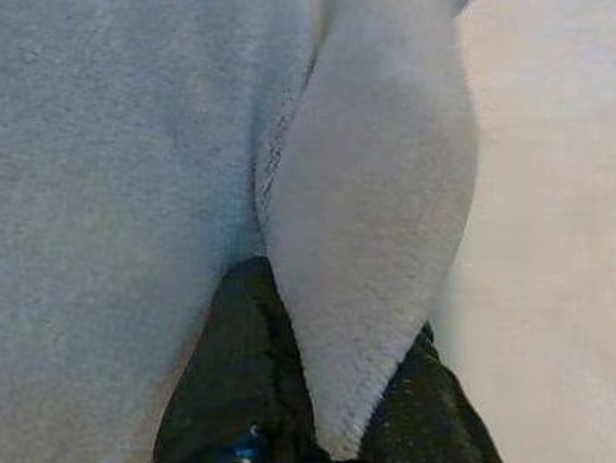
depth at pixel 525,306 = 27.7cm.
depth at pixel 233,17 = 10.0cm.
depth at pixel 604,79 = 38.9cm.
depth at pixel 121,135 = 8.8cm.
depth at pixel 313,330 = 6.9cm.
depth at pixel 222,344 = 6.9cm.
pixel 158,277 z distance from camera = 8.5cm.
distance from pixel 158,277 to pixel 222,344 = 2.1cm.
